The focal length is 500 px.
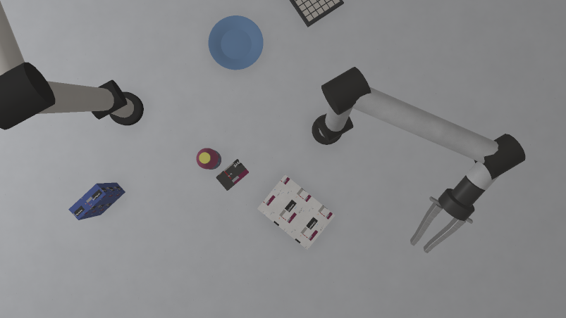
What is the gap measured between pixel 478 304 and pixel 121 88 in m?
1.239

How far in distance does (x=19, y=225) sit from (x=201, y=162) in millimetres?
608

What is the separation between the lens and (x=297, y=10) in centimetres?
148.4

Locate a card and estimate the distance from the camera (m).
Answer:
(232, 174), 1.476 m

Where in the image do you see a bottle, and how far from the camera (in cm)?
[208,158], 132.1 cm

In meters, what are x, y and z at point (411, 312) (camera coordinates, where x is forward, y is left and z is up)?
(1.476, -0.379, -0.451)

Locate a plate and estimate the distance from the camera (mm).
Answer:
(235,42), 1486 mm

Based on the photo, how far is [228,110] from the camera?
4.864ft

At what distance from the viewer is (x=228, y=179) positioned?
1475 millimetres

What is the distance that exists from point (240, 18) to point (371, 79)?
16.99 inches

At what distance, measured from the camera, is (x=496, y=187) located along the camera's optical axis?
4.902 ft

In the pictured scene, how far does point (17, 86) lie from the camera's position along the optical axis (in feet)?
2.338

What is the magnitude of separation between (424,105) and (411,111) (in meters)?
0.554

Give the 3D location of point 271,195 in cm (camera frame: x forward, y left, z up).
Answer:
(145.8, 3.5, -10.8)

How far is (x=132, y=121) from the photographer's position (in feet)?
4.727

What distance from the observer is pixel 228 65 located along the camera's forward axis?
4.823ft

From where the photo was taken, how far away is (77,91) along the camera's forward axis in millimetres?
966

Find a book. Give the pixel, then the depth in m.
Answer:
(296, 212), 1.459 m
